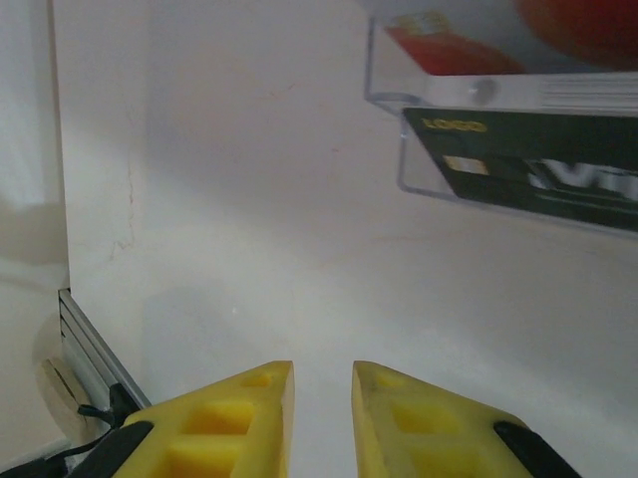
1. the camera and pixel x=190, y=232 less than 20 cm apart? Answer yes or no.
no
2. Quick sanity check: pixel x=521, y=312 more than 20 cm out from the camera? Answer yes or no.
no
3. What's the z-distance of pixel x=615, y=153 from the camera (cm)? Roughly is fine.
Somewhere near 8 cm.
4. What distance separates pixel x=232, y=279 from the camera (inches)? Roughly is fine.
10 in.
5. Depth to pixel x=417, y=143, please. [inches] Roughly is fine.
Estimated at 6 in.
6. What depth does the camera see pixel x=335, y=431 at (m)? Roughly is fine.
Depth: 0.20 m.
